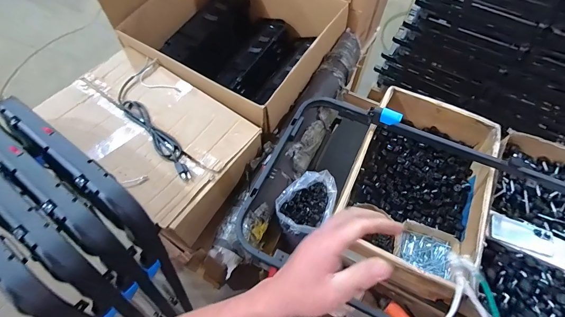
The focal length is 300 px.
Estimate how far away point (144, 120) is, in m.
0.797
